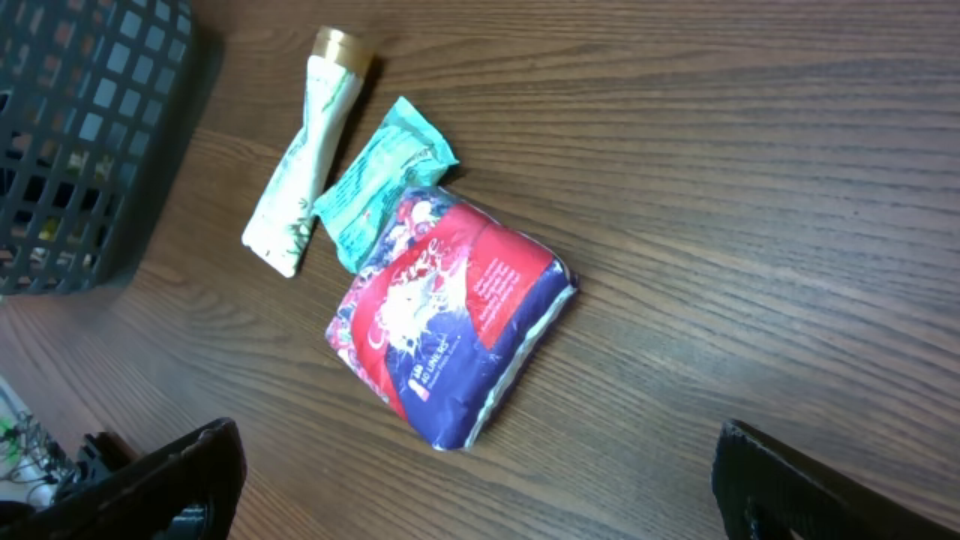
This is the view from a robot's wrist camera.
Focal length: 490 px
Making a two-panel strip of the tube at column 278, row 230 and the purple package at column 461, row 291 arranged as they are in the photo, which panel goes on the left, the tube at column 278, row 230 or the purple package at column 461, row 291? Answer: The tube
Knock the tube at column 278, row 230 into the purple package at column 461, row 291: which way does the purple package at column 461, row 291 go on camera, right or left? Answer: Right
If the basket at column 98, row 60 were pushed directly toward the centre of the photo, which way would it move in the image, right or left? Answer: Right
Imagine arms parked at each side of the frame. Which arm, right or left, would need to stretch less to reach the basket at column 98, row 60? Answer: Left
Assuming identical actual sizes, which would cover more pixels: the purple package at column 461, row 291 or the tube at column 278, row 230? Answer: The purple package
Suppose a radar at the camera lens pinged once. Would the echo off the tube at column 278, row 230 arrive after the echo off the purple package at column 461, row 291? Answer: Yes
